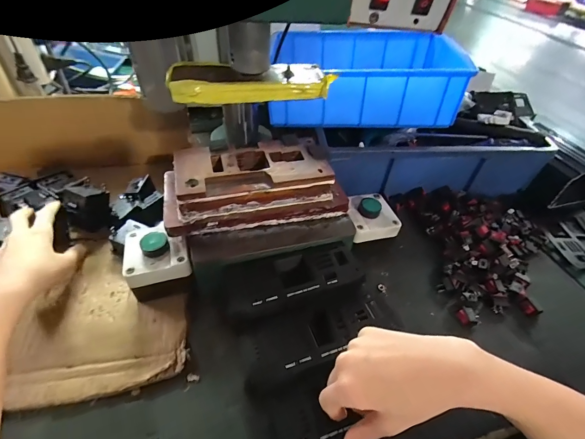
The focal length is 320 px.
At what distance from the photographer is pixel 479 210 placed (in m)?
0.47

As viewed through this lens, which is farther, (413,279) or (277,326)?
(413,279)

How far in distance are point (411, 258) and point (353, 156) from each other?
0.17m

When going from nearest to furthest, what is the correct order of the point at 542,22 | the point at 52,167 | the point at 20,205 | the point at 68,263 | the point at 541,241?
the point at 68,263 < the point at 20,205 < the point at 541,241 < the point at 52,167 < the point at 542,22

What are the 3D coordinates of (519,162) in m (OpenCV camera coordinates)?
(0.344, -0.086, 0.479)

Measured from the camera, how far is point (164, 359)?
0.32 meters

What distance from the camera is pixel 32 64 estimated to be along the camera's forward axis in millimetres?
491

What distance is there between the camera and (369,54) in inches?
22.18

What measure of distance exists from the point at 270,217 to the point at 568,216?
0.49 metres

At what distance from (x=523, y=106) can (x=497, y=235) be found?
28.4 cm

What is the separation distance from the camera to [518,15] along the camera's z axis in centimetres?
164.4

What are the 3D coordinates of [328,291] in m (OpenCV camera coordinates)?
(0.037, 0.075, 0.329)

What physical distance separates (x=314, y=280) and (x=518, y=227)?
13.30 inches

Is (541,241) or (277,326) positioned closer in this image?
(277,326)

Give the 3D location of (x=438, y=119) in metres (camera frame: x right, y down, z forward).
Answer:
(0.212, -0.146, 0.461)

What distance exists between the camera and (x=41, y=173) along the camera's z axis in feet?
1.63

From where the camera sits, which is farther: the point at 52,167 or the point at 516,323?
the point at 52,167

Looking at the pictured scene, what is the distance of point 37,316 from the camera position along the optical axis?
1.119 feet

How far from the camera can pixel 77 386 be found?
0.964ft

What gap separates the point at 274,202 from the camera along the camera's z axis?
0.37 meters

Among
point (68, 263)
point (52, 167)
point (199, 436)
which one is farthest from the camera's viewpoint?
point (52, 167)

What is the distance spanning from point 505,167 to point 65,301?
24.44 inches

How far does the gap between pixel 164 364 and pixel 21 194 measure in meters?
0.30
